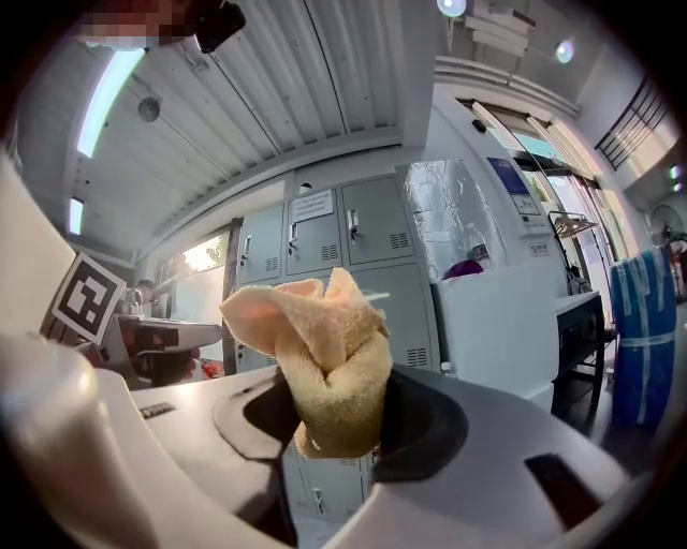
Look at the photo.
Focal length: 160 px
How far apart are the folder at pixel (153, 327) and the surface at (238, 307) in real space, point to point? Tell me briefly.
No folder in view, so I can't say.

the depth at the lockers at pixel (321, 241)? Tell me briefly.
From the viewpoint of this photo, the lockers at pixel (321, 241) is 685 millimetres away.

